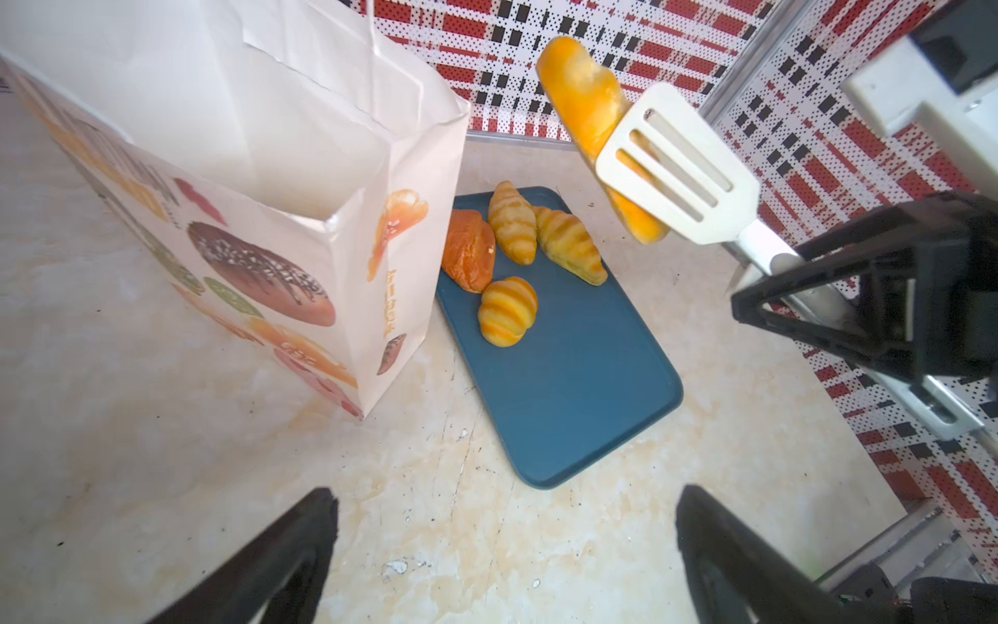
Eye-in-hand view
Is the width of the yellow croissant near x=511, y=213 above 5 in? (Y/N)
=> N
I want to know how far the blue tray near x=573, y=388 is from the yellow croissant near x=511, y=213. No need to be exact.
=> About 23 cm, straight-line.
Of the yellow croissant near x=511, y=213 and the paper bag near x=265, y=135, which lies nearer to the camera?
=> Pretty sure it's the paper bag.
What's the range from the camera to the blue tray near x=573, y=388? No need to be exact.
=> It's about 43 cm away.
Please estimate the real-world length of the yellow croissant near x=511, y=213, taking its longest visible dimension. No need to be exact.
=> Roughly 12 cm.
